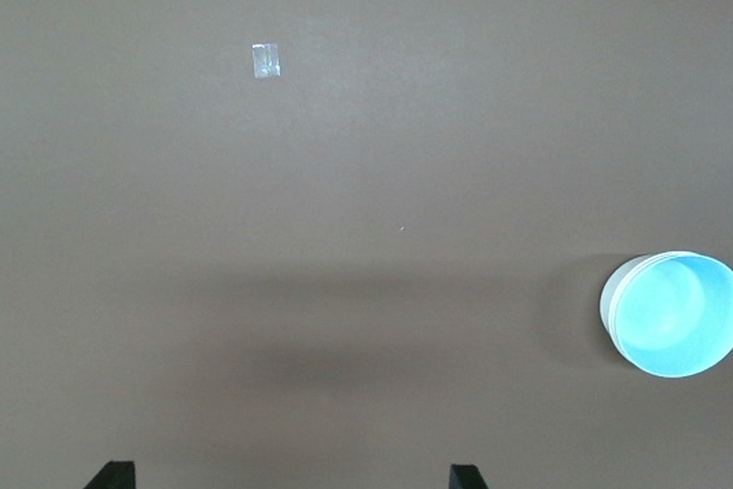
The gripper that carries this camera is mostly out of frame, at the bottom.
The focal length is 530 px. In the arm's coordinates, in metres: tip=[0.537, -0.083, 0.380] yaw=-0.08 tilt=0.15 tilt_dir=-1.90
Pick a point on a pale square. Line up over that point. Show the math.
Pale square: at (266, 61)
Where the gripper would land: (331, 245)
Offset right in the image ≈ -0.060 m
Offset up in the image ≈ 0.180 m
Image right, in the arm's axes = (cos(yaw), sin(yaw)) = (cos(-0.08), sin(-0.08)) = (0.997, -0.080)
Image up, in the arm's axes = (-sin(yaw), cos(yaw)) = (0.080, 0.997)
Move = offset right · image right + offset up · image up = -0.060 · (0.997, -0.080) + 0.180 · (0.080, 0.997) = (-0.045, 0.184) m
New position = tip + move = (0.537, -0.083) + (-0.045, 0.184) = (0.492, 0.101) m
Length of the move = √((-0.045)² + 0.184²) = 0.189 m
Lined up before moving (within 0.02 m)? 0.189 ≥ 0.02, so no
